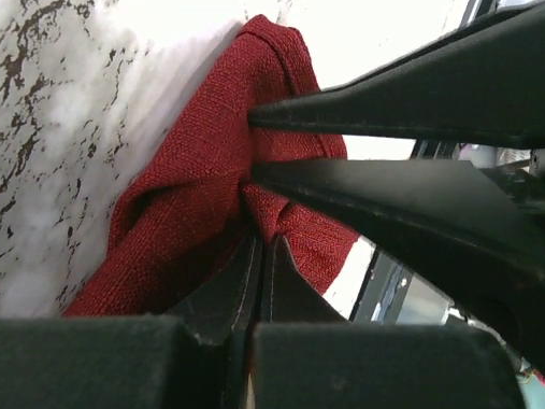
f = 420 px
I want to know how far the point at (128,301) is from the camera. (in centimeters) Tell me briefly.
The depth of the point at (128,301) is 10.9 cm.
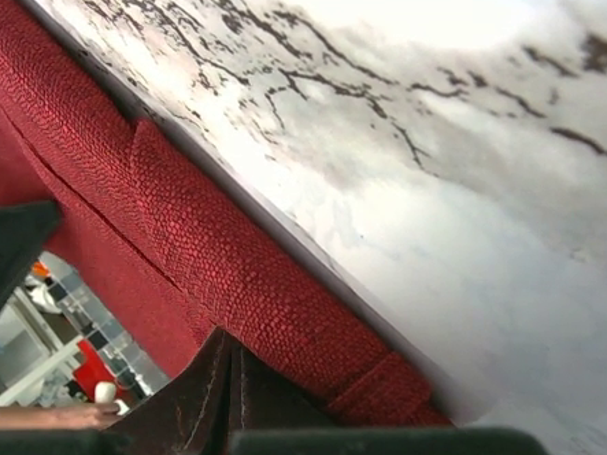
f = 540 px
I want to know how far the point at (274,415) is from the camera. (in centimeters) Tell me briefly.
The depth of the point at (274,415) is 8.3 cm.
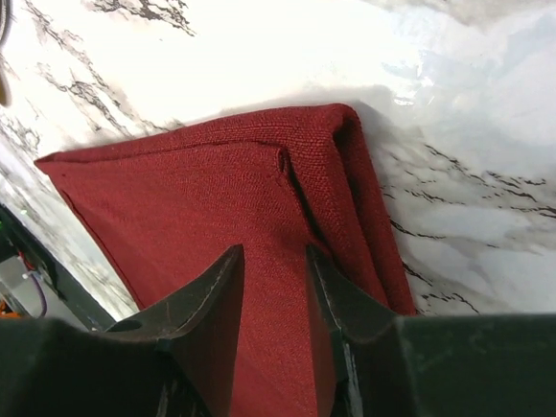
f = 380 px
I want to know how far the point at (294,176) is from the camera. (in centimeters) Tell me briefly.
The depth of the point at (294,176) is 12.9 cm.
